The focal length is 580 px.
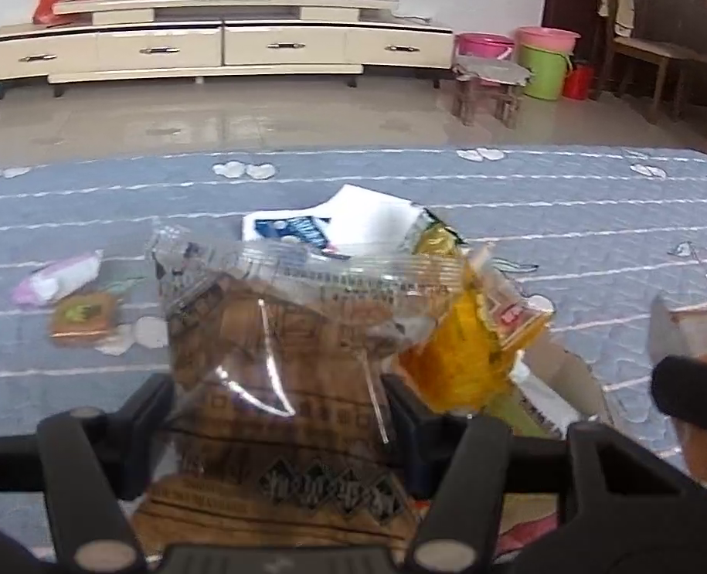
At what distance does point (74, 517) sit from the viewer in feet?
0.204

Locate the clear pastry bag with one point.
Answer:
(280, 353)

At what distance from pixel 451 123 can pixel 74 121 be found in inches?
59.59

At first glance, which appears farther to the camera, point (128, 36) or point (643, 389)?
point (128, 36)

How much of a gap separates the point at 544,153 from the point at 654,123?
8.164 feet

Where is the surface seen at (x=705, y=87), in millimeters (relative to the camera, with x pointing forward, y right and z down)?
(2937, 2213, -1166)

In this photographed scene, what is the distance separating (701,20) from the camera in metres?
2.952

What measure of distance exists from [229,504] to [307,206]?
437 mm

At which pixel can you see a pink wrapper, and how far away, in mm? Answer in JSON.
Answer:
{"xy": [56, 277], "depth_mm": 346}

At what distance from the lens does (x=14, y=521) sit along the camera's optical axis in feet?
0.755

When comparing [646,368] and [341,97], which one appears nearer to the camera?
[646,368]

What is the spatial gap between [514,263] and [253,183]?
25.7cm

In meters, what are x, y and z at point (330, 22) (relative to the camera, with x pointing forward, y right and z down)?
(2.377, -0.079, -1.165)

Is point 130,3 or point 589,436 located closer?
point 589,436

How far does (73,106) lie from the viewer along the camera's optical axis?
2139 mm

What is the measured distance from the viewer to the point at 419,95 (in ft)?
8.427

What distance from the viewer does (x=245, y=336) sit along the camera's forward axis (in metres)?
0.116

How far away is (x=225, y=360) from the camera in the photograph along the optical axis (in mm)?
115

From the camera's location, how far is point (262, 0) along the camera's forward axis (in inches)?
87.44
